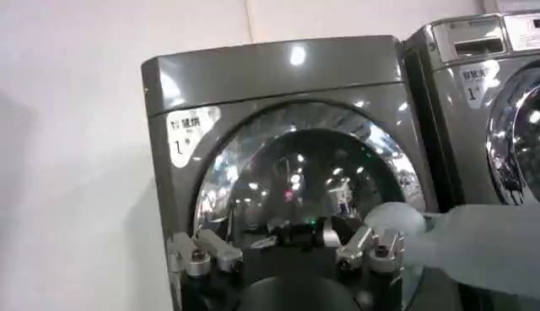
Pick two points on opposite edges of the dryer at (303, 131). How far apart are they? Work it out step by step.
True size ≈ 63.2 cm
Edge pixels: (155, 166), (411, 107)
Size in the image = sqrt((411 - 155)^2 + (166 - 107)^2) = 263 px
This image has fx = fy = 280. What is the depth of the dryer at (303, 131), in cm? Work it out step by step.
Distance from the camera = focal length * true size / size in the image = 280 * 63.2 / 263 = 67.3 cm
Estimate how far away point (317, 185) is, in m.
0.645
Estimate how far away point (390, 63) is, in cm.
71.1
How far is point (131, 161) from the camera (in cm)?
125.6
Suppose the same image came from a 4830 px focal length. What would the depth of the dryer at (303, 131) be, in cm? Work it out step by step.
Distance from the camera = focal length * true size / size in the image = 4830 * 63.2 / 263 = 1160.7 cm
